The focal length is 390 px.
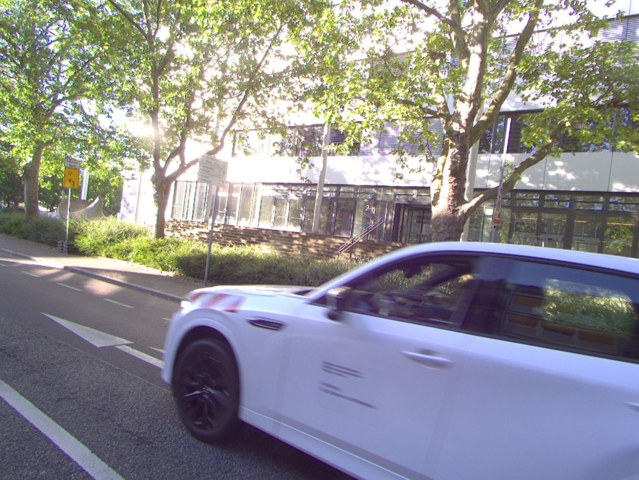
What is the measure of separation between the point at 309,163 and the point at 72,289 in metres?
7.48

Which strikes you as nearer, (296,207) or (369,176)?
(369,176)

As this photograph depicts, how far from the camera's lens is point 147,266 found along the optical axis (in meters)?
13.1

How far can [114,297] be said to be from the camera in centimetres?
855

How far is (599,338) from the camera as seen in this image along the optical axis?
2782mm

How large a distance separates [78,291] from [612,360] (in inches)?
370

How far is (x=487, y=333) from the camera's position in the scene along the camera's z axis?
336cm

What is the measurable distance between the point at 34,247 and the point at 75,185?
3.63 metres

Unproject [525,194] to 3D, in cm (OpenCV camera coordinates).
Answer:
(1197, -254, 2283)

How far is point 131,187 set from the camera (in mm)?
36358

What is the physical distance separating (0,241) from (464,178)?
19425mm

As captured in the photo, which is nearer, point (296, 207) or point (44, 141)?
point (44, 141)

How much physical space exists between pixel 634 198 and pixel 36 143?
30.0 metres

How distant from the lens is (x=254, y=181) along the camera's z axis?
28183 millimetres

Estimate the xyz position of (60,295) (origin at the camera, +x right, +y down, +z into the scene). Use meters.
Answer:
(-5.14, 1.06, 7.85)

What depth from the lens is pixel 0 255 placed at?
533 inches

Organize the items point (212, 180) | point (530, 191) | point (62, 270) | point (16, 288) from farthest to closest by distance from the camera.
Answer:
point (530, 191) → point (62, 270) → point (212, 180) → point (16, 288)

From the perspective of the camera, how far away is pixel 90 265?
1280 cm

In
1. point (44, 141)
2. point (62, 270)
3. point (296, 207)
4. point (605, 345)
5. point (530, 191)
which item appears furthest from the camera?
point (296, 207)

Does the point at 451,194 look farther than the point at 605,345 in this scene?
Yes

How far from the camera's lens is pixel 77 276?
1104 centimetres

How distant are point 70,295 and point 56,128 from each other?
1715cm

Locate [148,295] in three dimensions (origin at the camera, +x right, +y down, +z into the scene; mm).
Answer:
(-4149, 1302, 9575)
